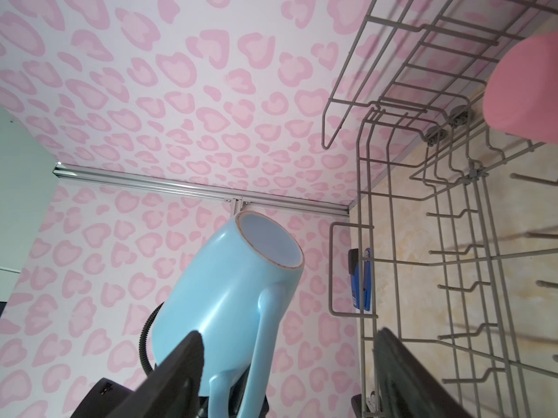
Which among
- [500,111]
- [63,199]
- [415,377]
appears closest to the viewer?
[415,377]

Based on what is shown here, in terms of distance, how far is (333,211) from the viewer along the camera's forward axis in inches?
33.57

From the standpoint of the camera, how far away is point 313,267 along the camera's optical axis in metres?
0.793

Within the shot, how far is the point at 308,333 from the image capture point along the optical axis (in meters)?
0.715

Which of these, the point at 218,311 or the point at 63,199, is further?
the point at 63,199

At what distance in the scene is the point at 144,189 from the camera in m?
0.785

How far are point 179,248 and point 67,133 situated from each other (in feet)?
1.318

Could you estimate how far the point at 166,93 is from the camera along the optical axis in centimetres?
49.9

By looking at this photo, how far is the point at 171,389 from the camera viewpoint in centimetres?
6.8

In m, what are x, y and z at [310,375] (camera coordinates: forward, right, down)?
(0.675, 0.094, 0.455)

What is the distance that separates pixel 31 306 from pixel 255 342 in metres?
0.823

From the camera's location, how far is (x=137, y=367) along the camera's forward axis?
61.9 cm

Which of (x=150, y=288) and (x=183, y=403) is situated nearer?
(x=183, y=403)

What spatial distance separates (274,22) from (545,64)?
1.091 ft

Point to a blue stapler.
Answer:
(356,284)

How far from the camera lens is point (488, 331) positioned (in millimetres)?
304

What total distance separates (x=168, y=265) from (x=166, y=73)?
495 mm

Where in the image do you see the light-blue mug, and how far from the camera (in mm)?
(229,289), 142 mm

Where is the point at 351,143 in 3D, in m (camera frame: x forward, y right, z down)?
(0.572, 0.180, -0.151)
